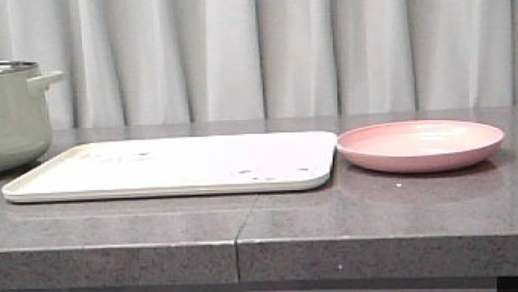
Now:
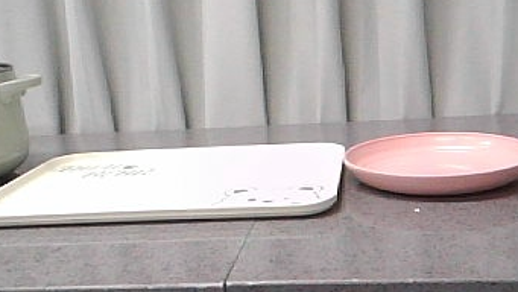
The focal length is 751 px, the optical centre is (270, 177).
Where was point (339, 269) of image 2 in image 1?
[332, 230]
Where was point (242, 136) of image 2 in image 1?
[243, 127]
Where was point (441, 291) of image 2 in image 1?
[417, 245]
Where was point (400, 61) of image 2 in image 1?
[386, 60]
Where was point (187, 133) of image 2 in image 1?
[192, 125]
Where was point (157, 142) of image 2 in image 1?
[166, 133]
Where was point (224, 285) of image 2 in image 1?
[235, 242]
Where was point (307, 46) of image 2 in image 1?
[302, 46]
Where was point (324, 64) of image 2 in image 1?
[317, 63]
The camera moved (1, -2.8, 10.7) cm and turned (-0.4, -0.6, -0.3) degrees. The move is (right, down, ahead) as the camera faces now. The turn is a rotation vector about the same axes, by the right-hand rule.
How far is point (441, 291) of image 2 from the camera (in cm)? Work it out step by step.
Match in image 1: (417, 245)
Lens distortion: small
Without the rotation = (417, 245) rotated by (0.4, 0.6, 0.3) degrees = (425, 241)
Shift in y = 241 - 291 = -50 px
Pixels from centre = 241 - 177 = 64 px
Depth = (focal length × move down - pixels from centre × move ahead) / shift = (751 × (-2.8) - 64 × 10.7) / (-50) = (-2102.8 - 684.8) / (-50) = -2787.6 / (-50) = 55.8 cm
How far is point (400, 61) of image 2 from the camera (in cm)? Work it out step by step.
Match in image 1: (386, 60)
Lens distortion: small
Without the rotation = (386, 60) rotated by (0.4, 0.6, 0.3) degrees = (395, 55)
Shift in y = 55 - 61 = -6 px, too small to triangulate
Depth by eye ≈ 114.3 cm
